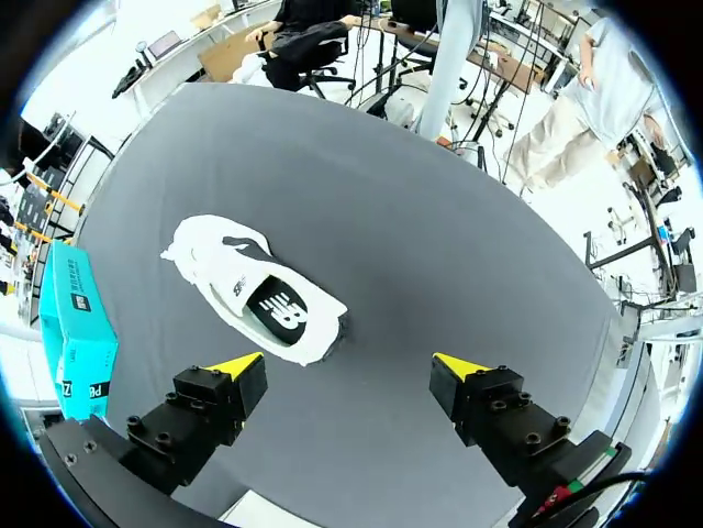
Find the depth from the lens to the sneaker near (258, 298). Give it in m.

0.264m

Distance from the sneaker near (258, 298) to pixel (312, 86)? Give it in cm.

162.4cm

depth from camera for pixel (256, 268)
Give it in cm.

24.0cm

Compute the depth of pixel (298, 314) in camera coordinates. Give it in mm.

256mm

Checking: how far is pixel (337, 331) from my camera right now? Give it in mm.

233mm

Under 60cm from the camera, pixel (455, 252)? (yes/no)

yes

